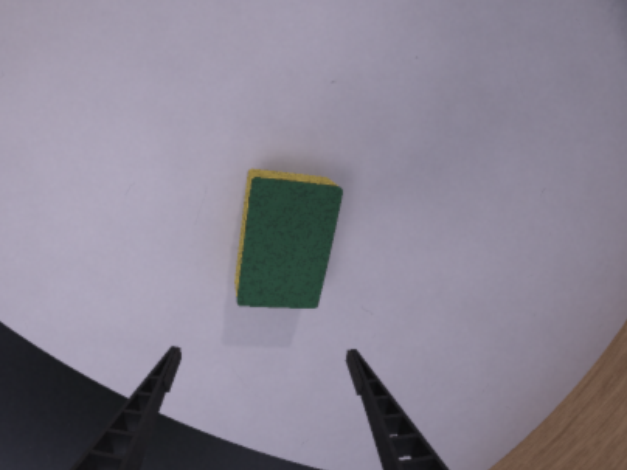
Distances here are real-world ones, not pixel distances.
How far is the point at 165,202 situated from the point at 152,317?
0.324 feet

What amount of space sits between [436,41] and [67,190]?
0.298 m

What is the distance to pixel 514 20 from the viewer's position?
25.0cm

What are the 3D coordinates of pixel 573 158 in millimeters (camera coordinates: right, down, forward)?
(292, -79, 325)

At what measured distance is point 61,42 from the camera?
0.567ft

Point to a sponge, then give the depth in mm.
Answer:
(286, 239), 233 mm

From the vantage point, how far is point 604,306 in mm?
468

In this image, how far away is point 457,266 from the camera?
0.326 meters

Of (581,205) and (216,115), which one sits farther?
(581,205)

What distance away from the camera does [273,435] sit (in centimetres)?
35.6

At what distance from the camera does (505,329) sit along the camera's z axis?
1.279 feet

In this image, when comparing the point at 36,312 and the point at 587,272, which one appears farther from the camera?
the point at 587,272

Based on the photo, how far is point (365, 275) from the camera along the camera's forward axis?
0.987 ft

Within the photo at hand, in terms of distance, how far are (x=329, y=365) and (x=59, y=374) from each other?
115.1 centimetres

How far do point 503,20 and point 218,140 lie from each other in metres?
0.265

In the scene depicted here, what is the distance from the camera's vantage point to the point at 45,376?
0.955 metres

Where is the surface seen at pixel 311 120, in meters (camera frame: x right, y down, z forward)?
(-0.001, -0.079, 0.241)
